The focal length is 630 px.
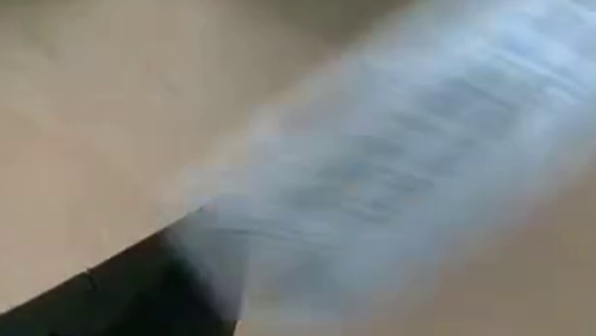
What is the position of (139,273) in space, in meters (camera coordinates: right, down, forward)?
(-0.018, 0.012, 0.080)

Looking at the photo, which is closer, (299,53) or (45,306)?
(45,306)

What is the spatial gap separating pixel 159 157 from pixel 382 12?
55mm

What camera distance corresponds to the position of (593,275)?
0.408ft

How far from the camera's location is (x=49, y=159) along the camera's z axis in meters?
0.138

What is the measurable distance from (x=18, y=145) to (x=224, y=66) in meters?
0.045

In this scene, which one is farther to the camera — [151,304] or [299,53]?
[299,53]

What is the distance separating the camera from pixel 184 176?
0.135 m

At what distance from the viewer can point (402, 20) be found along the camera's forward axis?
128 millimetres

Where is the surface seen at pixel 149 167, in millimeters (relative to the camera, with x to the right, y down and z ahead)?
(-30, -1, 136)

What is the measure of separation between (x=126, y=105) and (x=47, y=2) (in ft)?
0.089

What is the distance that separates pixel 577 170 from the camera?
124mm

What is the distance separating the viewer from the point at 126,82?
0.445ft

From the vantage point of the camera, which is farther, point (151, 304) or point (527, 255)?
point (527, 255)

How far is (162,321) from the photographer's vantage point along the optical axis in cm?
8.0

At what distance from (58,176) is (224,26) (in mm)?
46

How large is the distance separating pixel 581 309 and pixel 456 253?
0.029 metres

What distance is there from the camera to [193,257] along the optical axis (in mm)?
88

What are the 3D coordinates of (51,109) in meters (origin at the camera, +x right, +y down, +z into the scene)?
(-0.050, -0.013, 0.138)

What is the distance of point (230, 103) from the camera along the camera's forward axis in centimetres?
13.3
